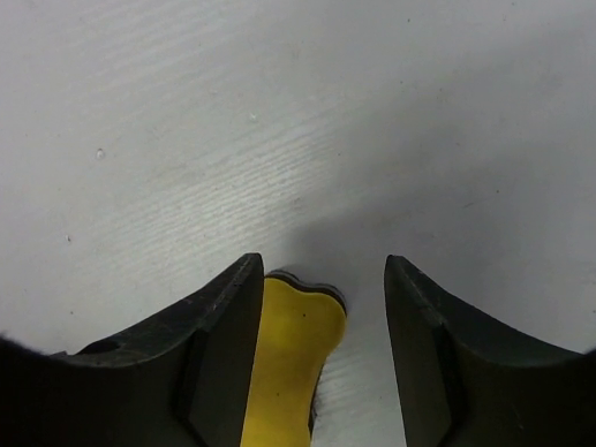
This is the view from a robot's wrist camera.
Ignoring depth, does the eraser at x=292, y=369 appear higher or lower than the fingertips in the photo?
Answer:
In the photo, the eraser at x=292, y=369 appears lower than the fingertips.
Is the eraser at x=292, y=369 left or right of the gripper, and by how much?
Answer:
0.009 metres left, more or less.
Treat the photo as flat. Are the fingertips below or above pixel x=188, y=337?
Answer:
In the photo, the fingertips are above pixel x=188, y=337.
